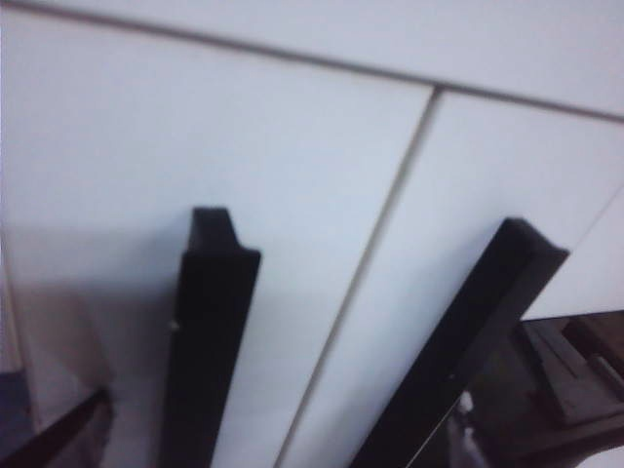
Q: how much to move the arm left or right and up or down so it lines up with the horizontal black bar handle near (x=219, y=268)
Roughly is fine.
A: 1 cm to the left, then 4 cm up.
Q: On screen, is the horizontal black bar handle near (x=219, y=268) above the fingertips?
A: Yes.
